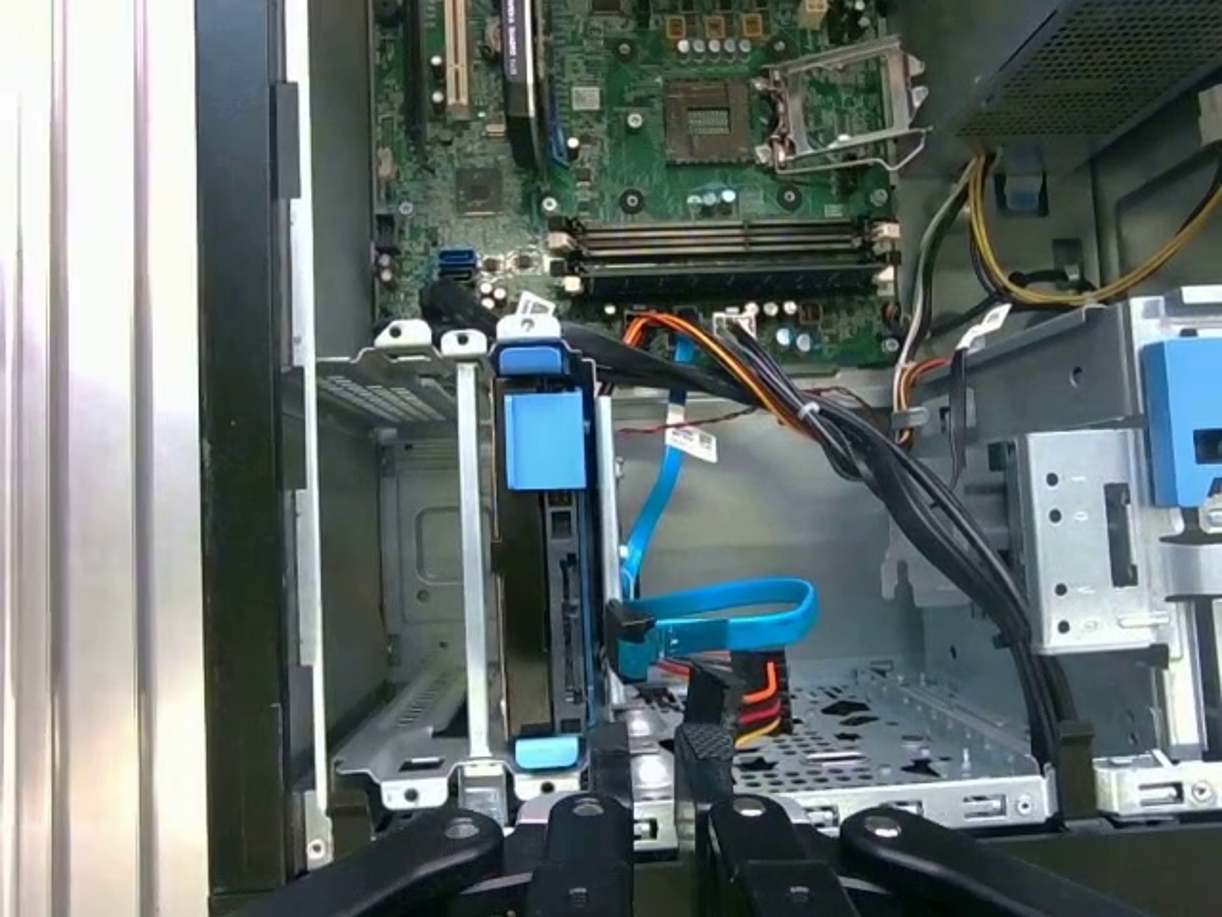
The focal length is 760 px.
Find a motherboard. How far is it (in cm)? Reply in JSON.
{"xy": [613, 161], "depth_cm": 35.9}
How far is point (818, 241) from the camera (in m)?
0.35
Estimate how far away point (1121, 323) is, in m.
0.21
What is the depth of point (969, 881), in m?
0.10
